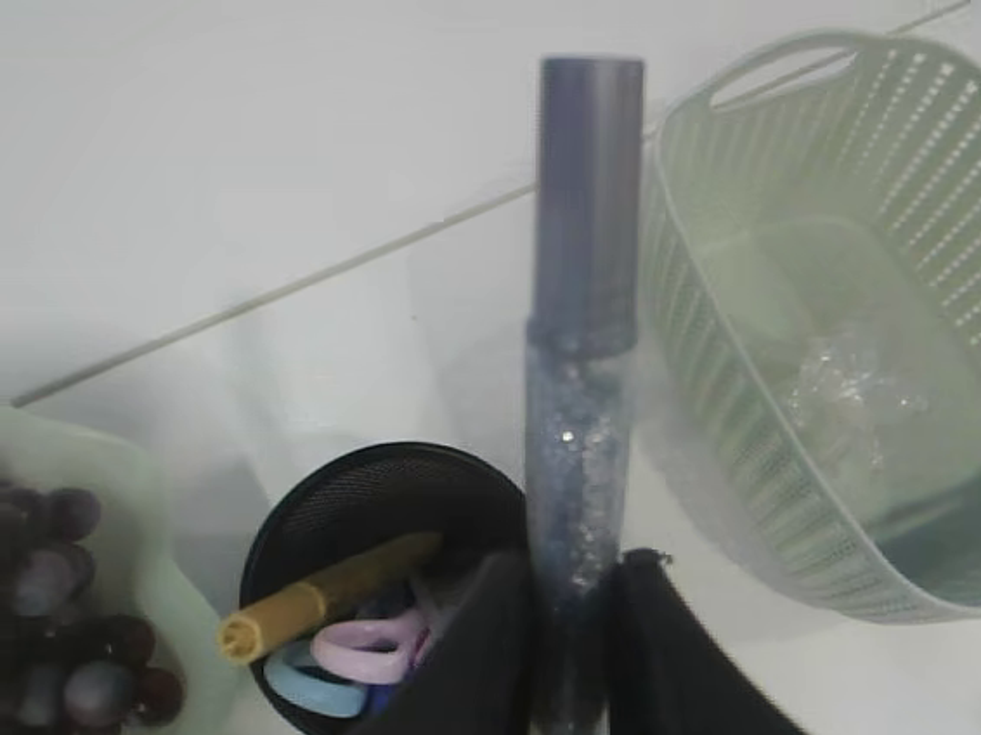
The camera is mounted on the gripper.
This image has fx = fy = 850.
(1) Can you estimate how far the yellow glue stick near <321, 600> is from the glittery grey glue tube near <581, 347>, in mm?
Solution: Straight line: 157 millimeters.
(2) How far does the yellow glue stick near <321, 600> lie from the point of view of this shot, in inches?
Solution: I'd estimate 8.9 inches.
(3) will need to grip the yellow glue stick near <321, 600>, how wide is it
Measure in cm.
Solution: 1.2 centimeters, roughly.
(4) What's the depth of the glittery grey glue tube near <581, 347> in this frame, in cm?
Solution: It's roughly 9.5 centimeters from the lens.
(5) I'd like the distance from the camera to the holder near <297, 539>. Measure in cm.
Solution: That's 23.8 centimeters.
